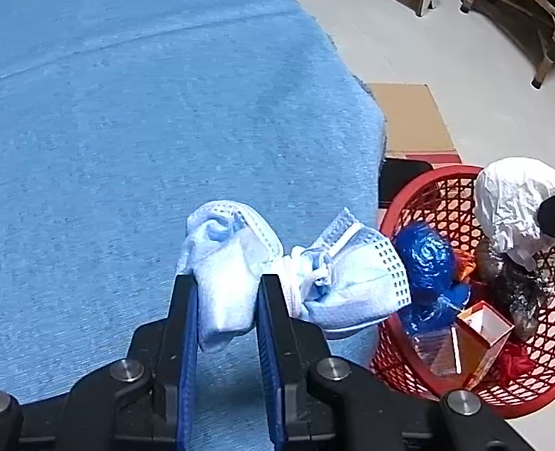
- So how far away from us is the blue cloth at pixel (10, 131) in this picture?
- Approx. 29.0 centimeters.
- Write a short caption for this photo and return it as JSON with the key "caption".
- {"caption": "A black gripper over a crumpled face mask, beside a red basket of rubbish"}
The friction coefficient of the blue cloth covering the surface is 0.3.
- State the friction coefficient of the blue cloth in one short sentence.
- The blue cloth's friction coefficient is 0.3.
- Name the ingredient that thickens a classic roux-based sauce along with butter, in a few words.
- Plain wheat flour
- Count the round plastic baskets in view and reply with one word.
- One
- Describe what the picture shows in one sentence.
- A black two-fingered gripper is at a crumpled light blue face mask over a blue cloth-covered surface, with a red basket holding crumpled plastic and a small box to the right.
